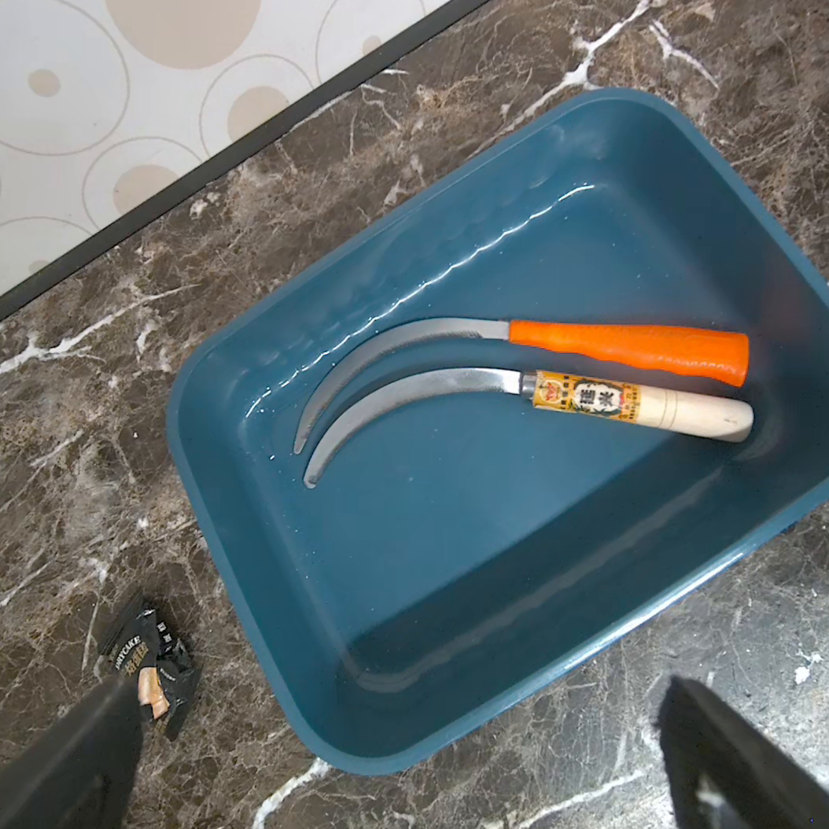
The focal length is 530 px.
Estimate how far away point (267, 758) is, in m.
0.339
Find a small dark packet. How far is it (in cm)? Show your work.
Position in the image: (144, 649)
Endpoints: (118, 615), (189, 711)
Size in pixels = √((189 - 118)² + (711 - 615)²) = 119 px
Physical size ≈ 7.6 cm
Depth = focal length × physical size / size in pixels = 530 × 7.6 / 119 = 33.8 cm
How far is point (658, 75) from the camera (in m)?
0.389
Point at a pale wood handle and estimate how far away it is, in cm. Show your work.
Position in the image: (689, 413)
Endpoints: (534, 389), (752, 423)
Size in pixels = √((752 - 534)² + (423 - 389)²) = 221 px
Physical size ≈ 12.7 cm
Depth = focal length × physical size / size in pixels = 530 × 12.7 / 221 = 30.5 cm
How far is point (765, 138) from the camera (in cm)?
36.8
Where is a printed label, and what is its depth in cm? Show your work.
Position in the image: (563, 393)
Endpoints: (536, 388), (638, 404)
Size in pixels = √((638 - 536)² + (404 - 388)²) = 103 px
Physical size ≈ 6.1 cm
Depth = focal length × physical size / size in pixels = 530 × 6.1 / 103 = 31.4 cm
